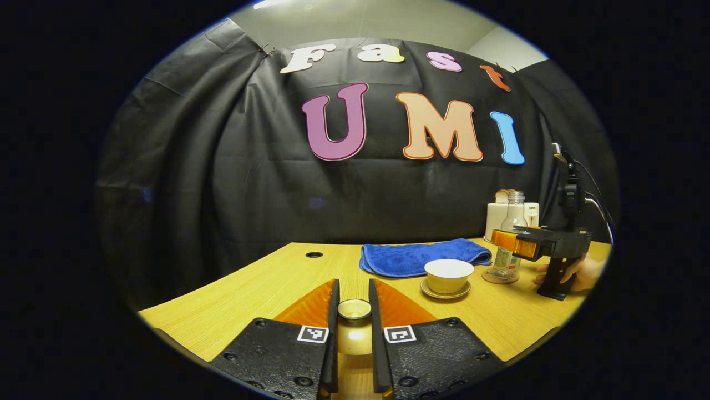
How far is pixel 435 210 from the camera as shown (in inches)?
23.52

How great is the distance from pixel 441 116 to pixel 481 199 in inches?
15.54

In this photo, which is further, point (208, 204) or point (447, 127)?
point (447, 127)

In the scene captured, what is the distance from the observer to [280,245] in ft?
2.116

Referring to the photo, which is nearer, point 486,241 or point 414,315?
point 414,315

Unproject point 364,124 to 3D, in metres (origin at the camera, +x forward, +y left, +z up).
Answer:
(0.504, -0.030, 0.282)

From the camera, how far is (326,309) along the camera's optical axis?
0.097 m

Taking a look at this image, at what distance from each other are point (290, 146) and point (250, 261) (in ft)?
1.734

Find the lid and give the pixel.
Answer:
(355, 310)

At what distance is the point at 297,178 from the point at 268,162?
0.496 feet

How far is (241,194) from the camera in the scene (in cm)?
56.0

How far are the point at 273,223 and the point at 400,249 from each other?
479 millimetres

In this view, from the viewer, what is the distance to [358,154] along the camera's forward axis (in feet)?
1.980

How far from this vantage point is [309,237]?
2.136 feet

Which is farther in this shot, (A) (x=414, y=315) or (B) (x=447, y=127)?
(B) (x=447, y=127)

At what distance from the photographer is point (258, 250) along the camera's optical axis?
0.594 m

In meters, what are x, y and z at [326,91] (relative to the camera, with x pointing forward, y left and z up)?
(0.594, 0.115, 0.530)

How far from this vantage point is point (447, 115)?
0.544 metres
